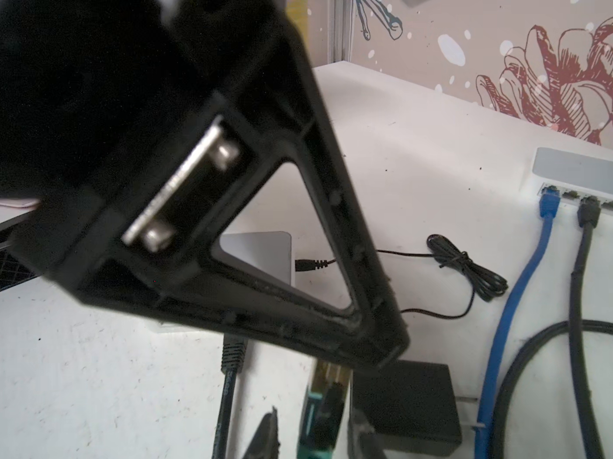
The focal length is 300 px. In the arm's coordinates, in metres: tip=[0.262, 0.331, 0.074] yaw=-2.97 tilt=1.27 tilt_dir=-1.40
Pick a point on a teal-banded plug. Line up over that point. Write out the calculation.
Teal-banded plug: pixel (320, 419)
Where the gripper would land: (310, 425)
Gap right in the picture ≈ 0.003 m
Gap up in the picture ≈ -0.001 m
Picture right, in the arm's axes = (cos(yaw), sin(yaw)) = (cos(-2.97), sin(-2.97)) = (-0.985, -0.171)
Picture up, in the arm's axes = (-sin(yaw), cos(yaw)) = (0.171, -0.985)
Move = gap right × picture right + gap up × picture up = 0.003 × (-0.985, -0.171) + (-0.001) × (0.171, -0.985) = (-0.003, 0.000) m
Goal = tip + move = (0.262, 0.331) + (-0.003, 0.000) = (0.259, 0.331) m
Length of the move = √((-0.003)² + 0.000²) = 0.003 m
Lined up to begin with (within 0.02 m)? 0.003 < 0.02, so yes
